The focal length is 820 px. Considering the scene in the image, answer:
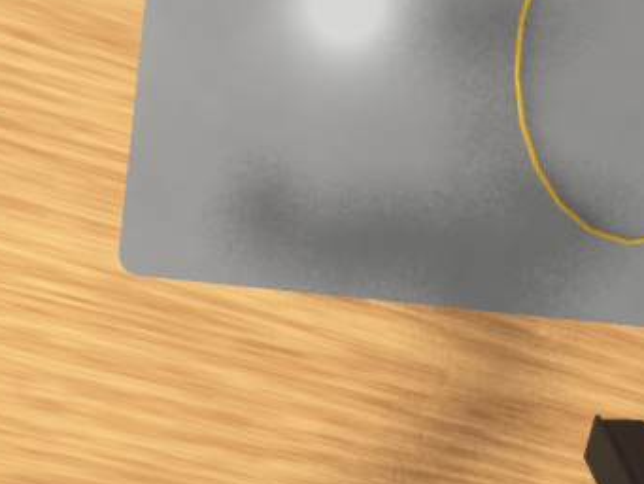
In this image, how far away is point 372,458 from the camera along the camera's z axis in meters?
0.445

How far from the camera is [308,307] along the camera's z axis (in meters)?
0.415

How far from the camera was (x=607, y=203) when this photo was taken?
16.87 inches

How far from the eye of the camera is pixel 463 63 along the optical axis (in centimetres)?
39.5

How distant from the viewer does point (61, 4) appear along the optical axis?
13.97 inches

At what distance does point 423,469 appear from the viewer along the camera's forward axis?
0.452 metres

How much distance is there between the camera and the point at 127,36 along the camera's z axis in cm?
36.4
